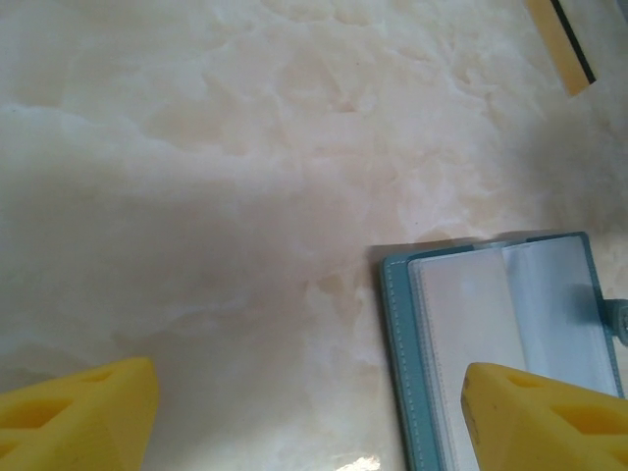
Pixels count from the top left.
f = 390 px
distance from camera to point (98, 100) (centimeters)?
Maybe 11.9 cm.

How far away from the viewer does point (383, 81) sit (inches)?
Maybe 7.1 in.

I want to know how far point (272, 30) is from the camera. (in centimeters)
Depth: 15.5 cm.

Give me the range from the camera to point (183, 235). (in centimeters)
I'd estimate 12.4 cm.

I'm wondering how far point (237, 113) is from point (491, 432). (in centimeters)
Best guess: 12.4 cm.

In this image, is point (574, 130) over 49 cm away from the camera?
no

